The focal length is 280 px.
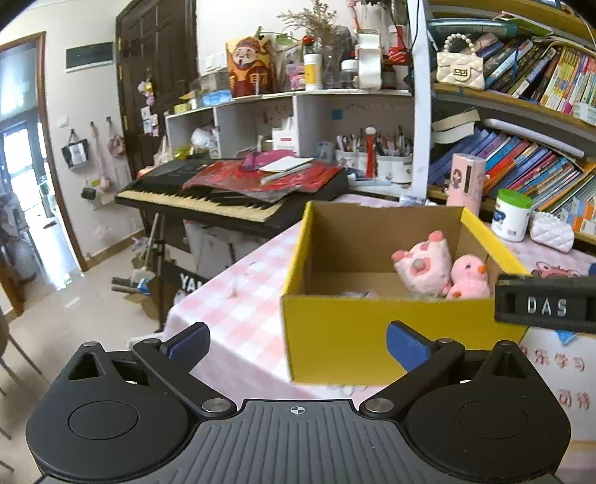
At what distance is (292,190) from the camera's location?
65.6 cm

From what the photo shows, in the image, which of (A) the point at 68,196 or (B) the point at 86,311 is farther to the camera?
(A) the point at 68,196

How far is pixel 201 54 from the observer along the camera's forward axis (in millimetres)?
1182

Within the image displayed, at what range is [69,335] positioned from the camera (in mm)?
1297

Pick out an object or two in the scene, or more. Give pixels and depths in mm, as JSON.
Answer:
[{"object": "pink checked tablecloth", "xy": [238, 298], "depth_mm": 399}]

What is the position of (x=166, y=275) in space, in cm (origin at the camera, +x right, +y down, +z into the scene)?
(-65.9, 9.3, 126.8)

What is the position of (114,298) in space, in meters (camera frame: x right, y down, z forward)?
(-1.298, 0.292, 1.630)

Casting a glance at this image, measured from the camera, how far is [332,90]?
0.735m

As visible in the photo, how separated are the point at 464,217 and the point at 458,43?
50.5 centimetres

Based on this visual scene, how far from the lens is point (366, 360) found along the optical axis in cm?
23.7

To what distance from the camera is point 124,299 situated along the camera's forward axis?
1607mm

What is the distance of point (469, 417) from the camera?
4.9cm

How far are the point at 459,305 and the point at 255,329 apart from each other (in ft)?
0.801

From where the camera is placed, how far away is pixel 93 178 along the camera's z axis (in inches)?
72.30

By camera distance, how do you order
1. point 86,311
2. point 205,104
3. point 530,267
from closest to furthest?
point 530,267 < point 205,104 < point 86,311

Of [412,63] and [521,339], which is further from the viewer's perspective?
[412,63]

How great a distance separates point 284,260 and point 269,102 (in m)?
0.963

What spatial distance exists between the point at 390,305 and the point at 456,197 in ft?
1.617
